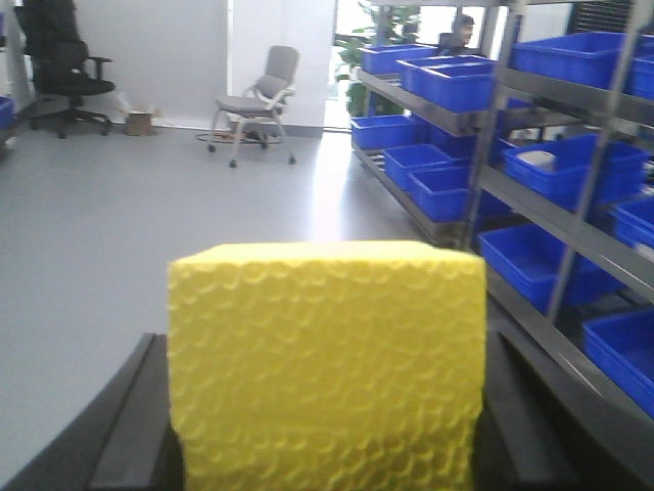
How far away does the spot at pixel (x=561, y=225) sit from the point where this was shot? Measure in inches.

73.1 inches

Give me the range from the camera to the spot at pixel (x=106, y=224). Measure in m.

2.666 meters

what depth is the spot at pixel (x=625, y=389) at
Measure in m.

1.602 meters

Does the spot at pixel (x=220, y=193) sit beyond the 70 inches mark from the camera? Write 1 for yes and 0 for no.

1

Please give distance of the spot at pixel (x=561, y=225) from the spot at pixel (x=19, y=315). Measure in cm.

200.1 centimeters

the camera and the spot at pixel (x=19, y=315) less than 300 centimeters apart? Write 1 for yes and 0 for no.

1

